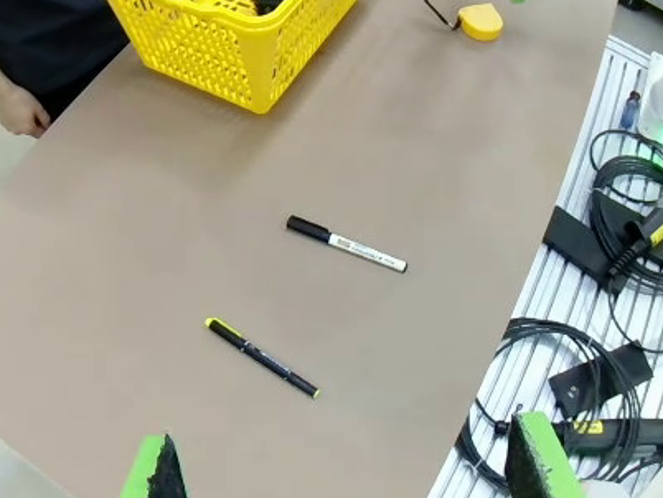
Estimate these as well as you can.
* **nearer the camera, point column 63, row 483 or point column 591, row 35:** point column 63, row 483
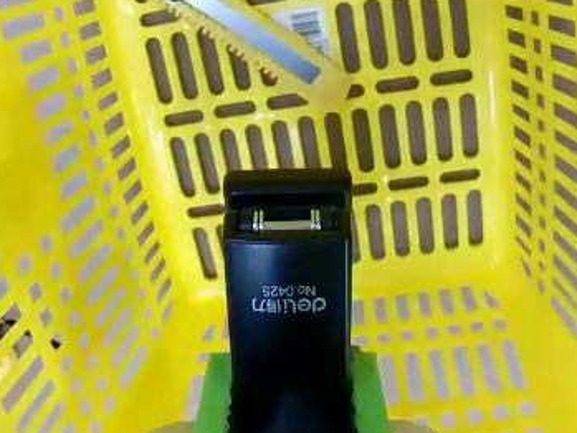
* **nearer the camera, the yellow-and-black utility knife seen at column 222, row 10 or point column 35, row 118:** point column 35, row 118
